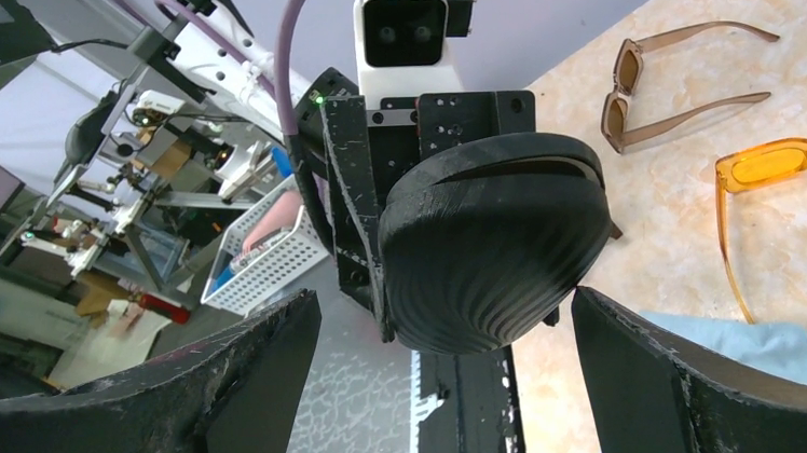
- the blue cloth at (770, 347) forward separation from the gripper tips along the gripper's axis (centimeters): 6.6
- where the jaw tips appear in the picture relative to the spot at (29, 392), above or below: above
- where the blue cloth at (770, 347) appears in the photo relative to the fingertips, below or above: below
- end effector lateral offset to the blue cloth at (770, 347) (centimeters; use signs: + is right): +22.3
